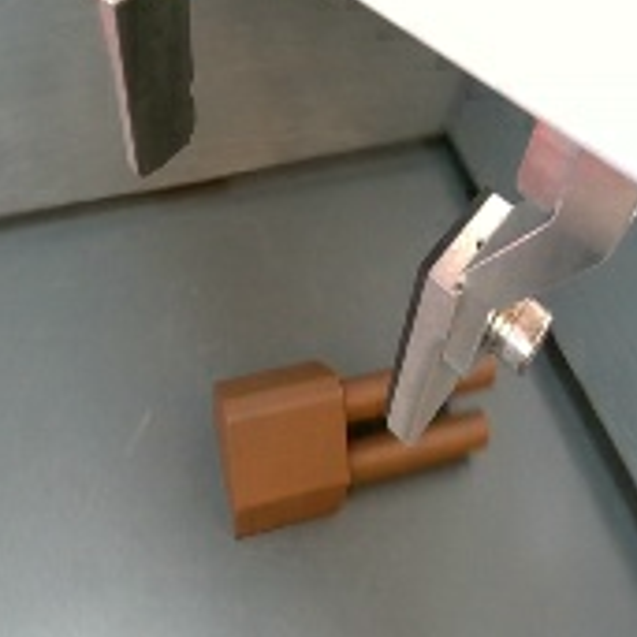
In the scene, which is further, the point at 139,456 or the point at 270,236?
the point at 270,236

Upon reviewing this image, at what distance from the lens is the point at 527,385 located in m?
0.258

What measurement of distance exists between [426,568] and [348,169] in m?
0.158

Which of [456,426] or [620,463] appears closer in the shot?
[456,426]

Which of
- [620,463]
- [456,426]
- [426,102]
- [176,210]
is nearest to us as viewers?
[456,426]

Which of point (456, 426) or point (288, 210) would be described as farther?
point (288, 210)

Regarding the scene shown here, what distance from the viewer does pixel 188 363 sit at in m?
0.237

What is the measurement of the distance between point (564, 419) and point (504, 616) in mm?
74

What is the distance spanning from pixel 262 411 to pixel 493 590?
9.8 centimetres

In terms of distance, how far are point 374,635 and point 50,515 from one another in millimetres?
119

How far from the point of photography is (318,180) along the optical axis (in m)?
0.299

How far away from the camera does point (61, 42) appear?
247 mm

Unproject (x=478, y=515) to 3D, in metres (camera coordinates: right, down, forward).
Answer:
(0.060, 0.056, 0.226)

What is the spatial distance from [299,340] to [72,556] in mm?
113

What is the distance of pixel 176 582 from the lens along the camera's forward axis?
0.194 m

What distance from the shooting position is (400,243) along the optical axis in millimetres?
287

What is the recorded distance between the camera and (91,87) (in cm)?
25.4

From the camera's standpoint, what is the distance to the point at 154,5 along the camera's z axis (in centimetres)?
13.1

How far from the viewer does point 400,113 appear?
0.305 metres

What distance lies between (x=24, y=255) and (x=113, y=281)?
4.3 centimetres

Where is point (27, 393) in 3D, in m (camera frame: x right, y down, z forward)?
(-0.116, 0.022, 0.219)

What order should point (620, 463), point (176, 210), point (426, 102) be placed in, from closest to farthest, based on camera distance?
point (620, 463), point (176, 210), point (426, 102)

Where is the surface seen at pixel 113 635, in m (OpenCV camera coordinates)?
(-0.068, 0.079, 0.183)
